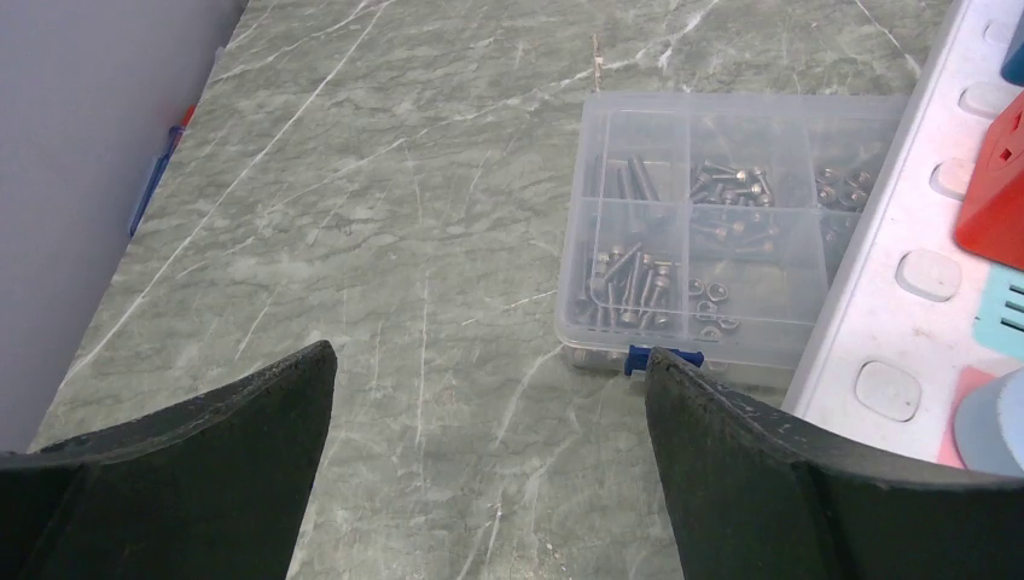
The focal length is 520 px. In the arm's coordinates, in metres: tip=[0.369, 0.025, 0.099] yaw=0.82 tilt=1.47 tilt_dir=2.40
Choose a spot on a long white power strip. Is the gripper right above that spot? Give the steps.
Long white power strip: at (894, 349)
Where the gripper would land: (520, 444)
Gap right in the picture ≈ 0.114 m
Gap up in the picture ≈ 0.000 m
Picture right, in the arm's axes = (cos(yaw), sin(yaw)) = (cos(0.82), sin(0.82)) = (0.682, 0.731)
Picture up, in the arm's axes = (-sin(yaw), cos(yaw)) = (-0.731, 0.682)
Move = gap right × picture right + gap up × picture up = 0.114 × (0.682, 0.731) + 0.000 × (-0.731, 0.682) = (0.078, 0.083) m
Target = tip + move = (0.369, 0.025) + (0.078, 0.083) = (0.447, 0.108) m
Distance to move = √(0.078² + 0.083²) = 0.114 m
Lined up (within 0.02 m)? 0.114 ≥ 0.02, so no
